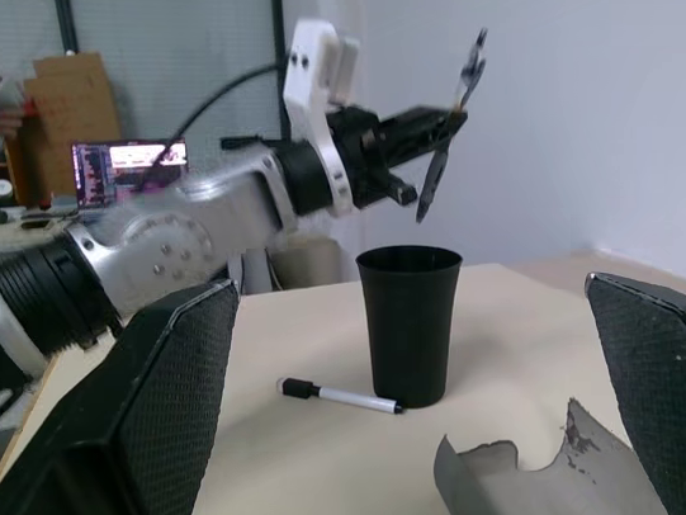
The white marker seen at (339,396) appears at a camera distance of 39.3 cm.
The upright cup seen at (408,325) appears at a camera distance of 36.3 cm.
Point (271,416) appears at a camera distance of 38.5 cm.
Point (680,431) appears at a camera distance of 7.0 cm.
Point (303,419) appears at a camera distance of 37.8 cm.
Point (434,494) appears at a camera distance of 28.9 cm.
